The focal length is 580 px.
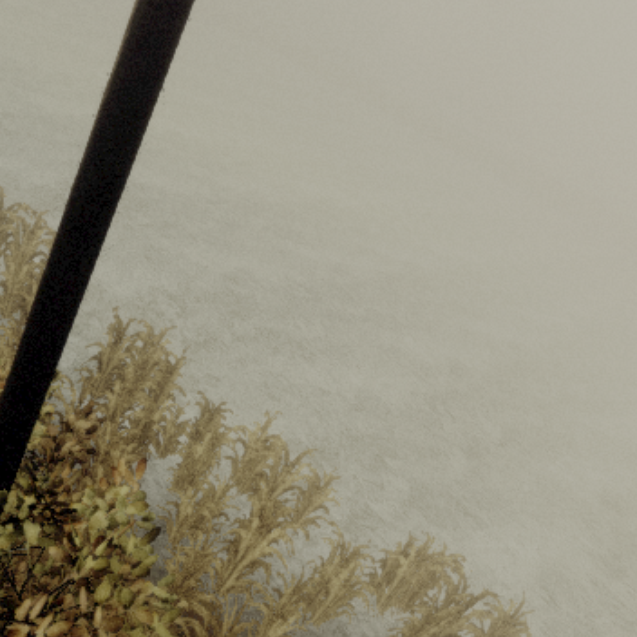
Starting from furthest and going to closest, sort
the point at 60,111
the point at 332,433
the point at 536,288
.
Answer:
the point at 536,288
the point at 60,111
the point at 332,433

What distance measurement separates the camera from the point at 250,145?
95.0 ft

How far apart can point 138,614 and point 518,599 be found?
29.4 ft

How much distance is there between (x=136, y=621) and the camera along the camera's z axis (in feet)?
14.9

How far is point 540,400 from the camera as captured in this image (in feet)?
63.1

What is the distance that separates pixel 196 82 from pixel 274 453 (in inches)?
1293

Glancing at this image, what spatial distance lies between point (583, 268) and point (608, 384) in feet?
62.0

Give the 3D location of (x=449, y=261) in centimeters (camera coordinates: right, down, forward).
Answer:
(587, -271, 2755)

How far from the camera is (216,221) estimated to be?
18.7m

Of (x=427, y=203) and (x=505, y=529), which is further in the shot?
(x=427, y=203)

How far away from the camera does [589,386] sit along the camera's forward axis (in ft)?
73.7

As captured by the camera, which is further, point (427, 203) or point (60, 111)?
point (427, 203)

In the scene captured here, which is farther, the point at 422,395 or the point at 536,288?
the point at 536,288

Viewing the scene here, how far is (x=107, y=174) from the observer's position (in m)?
2.78

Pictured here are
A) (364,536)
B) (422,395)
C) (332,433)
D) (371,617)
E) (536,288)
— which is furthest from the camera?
(536,288)

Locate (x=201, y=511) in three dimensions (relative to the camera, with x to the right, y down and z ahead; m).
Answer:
(-1.66, 2.65, 7.97)

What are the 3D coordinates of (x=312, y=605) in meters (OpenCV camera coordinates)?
(-0.15, 4.05, 8.41)

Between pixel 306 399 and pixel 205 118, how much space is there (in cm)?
2108
